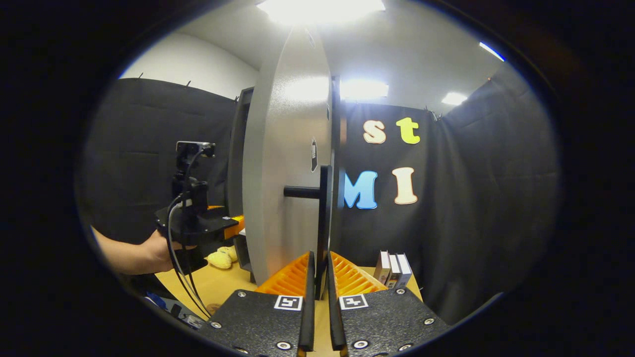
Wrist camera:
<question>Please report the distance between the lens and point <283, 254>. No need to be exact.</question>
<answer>13 centimetres</answer>
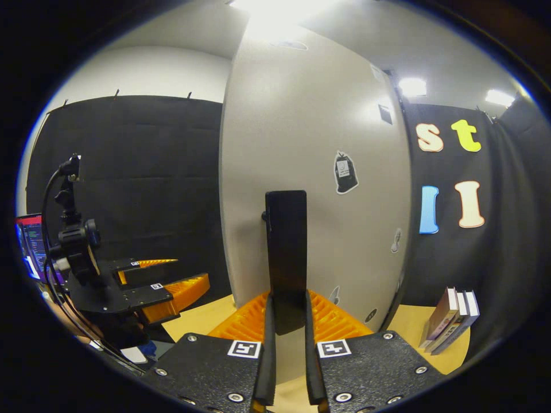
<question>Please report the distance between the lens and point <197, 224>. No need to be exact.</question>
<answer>71 centimetres</answer>
